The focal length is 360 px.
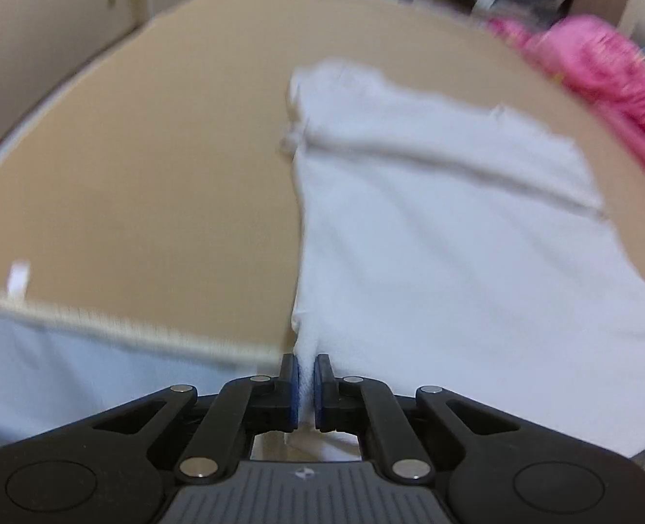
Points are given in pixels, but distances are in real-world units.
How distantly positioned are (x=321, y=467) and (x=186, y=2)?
3.915ft

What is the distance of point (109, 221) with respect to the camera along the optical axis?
0.289 m

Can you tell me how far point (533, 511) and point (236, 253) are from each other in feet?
0.896

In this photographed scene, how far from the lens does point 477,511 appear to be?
0.151 ft

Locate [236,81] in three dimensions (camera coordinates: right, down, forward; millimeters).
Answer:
(-125, -272, 488)

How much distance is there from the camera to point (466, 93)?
2.065 ft

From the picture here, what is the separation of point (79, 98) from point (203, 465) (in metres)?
0.581

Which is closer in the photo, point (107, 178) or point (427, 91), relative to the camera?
point (107, 178)

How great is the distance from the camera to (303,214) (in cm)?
32.5

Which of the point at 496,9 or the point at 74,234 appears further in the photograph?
the point at 496,9

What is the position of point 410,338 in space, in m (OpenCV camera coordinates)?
(0.063, 0.054, 0.250)

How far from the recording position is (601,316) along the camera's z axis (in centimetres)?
30.6

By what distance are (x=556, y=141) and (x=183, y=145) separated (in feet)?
1.938

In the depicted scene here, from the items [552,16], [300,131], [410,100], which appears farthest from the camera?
[552,16]

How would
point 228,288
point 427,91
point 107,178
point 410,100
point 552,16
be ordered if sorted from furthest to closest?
1. point 552,16
2. point 427,91
3. point 410,100
4. point 107,178
5. point 228,288

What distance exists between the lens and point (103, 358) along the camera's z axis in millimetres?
205

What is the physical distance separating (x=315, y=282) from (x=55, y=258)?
229 mm

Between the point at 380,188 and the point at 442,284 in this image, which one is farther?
the point at 380,188

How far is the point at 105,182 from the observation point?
0.319 metres

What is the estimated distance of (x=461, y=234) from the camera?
330mm

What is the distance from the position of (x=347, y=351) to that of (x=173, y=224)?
184 mm

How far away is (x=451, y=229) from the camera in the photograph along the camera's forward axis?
33.2 cm

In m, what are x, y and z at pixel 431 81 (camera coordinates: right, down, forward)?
(0.212, -0.348, 0.621)
